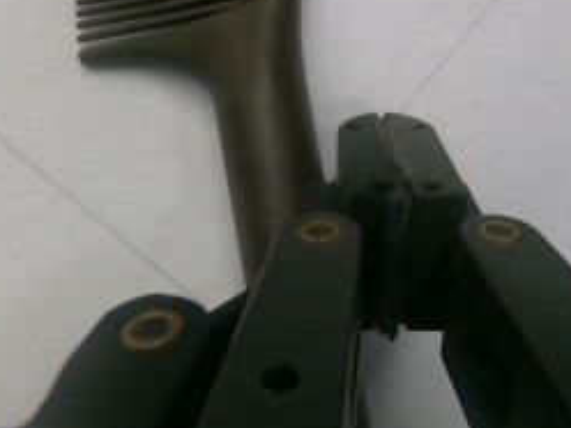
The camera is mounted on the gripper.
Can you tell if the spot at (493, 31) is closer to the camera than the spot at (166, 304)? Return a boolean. False
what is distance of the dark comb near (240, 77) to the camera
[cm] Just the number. 9.7
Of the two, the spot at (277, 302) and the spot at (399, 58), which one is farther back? spot at (399, 58)
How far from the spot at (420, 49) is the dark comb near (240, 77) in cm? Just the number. 4.4
